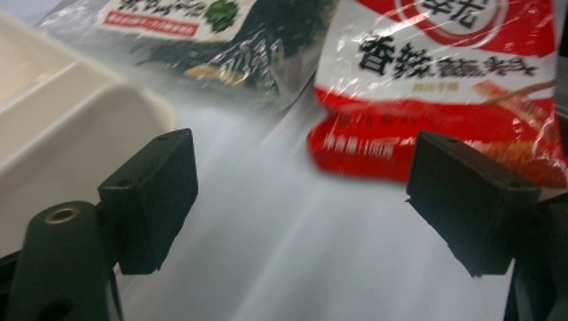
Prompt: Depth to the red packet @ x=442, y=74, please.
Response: 18.7 cm

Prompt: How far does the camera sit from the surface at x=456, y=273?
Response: 14.4 cm

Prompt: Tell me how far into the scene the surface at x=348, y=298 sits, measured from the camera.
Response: 13.7 cm

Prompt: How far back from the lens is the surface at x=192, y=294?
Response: 13.7 cm

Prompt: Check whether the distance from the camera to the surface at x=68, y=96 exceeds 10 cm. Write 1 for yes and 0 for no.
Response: 1

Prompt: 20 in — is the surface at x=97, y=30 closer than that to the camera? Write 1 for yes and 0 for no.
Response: 1

